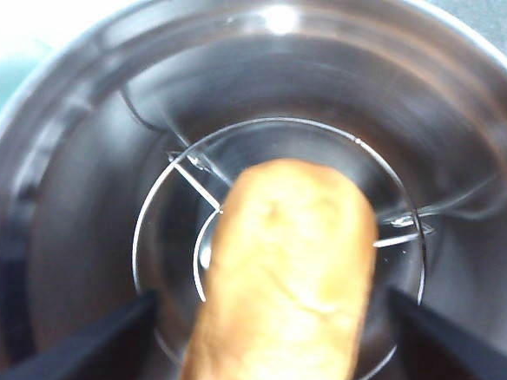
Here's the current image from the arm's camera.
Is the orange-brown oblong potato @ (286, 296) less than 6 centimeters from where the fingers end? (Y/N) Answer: Y.
